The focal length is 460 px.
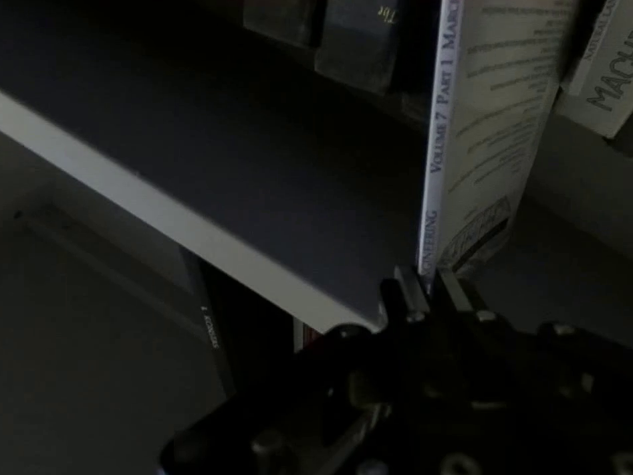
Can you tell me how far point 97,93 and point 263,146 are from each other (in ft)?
0.334

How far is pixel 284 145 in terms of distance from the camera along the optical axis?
319 millimetres

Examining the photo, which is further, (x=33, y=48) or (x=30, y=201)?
(x=30, y=201)

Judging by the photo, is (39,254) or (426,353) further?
(39,254)

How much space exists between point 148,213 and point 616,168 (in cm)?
40.5

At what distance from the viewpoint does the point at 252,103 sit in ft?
1.144

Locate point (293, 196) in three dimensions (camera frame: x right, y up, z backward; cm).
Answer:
(-1.3, 2.5, -27.4)

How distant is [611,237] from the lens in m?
0.441

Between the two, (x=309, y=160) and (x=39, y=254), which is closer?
(x=309, y=160)

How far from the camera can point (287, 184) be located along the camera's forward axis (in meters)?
0.282

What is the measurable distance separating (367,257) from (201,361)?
479mm

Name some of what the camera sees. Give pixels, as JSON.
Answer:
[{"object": "thin white book", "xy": [498, 116]}]

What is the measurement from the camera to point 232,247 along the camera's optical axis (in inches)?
9.09

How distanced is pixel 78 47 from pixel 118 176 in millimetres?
131

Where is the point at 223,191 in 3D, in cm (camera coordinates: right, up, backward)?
(-5.0, 2.5, -25.2)

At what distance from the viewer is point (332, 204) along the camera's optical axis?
0.285 m

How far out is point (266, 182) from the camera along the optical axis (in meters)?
0.274

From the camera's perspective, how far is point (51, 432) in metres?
0.573
